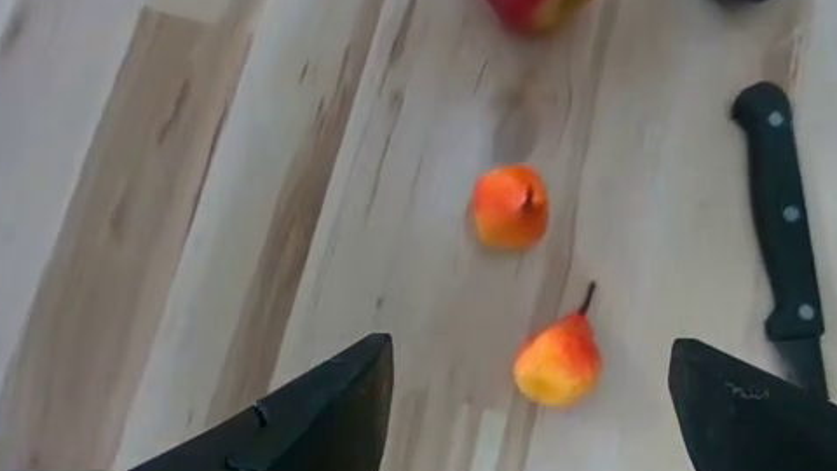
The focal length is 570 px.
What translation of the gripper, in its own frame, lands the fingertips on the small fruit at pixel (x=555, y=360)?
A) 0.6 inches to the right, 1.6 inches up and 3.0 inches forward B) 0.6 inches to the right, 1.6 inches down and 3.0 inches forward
B)
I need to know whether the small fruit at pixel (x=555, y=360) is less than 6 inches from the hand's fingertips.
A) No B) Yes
B)
